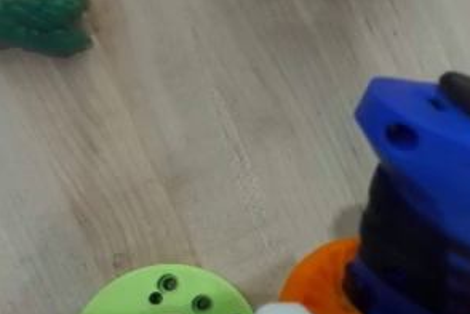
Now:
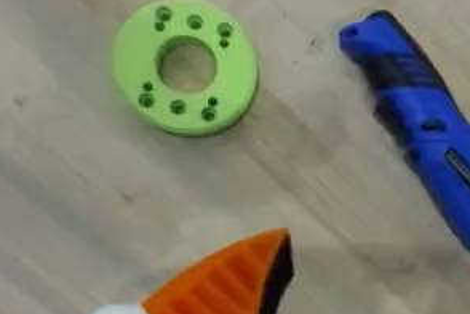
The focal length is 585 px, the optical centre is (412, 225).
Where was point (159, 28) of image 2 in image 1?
[154, 299]
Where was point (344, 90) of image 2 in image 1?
out of view
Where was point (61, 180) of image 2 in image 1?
out of view
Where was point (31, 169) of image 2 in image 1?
out of view
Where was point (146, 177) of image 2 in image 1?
out of view
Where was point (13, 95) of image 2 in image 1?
out of view
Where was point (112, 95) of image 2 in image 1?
out of view
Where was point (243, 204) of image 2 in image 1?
out of view
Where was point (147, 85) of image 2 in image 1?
out of view
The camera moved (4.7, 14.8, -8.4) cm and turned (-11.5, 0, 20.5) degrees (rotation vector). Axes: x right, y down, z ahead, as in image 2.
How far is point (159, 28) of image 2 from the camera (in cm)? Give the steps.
In image 1: (154, 299)
Lens distortion: small
Without the rotation = (154, 299) rotated by (11.5, 0, -20.5) degrees = (180, 268)
Parallax in y = 268 - 28 = 240 px
Pixels from centre = 268 - 225 = 43 px
Depth = (focal length · move down - pixels from centre · move ahead) / parallax = (585 · 14.8 - 43 · (-8.4)) / 240 = (8658 - (-361.2)) / 240 = 9019.2 / 240 = 37.6 cm
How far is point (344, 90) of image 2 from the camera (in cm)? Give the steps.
In image 1: out of view, so can't triangulate
Depth by eye ≈ 42.7 cm
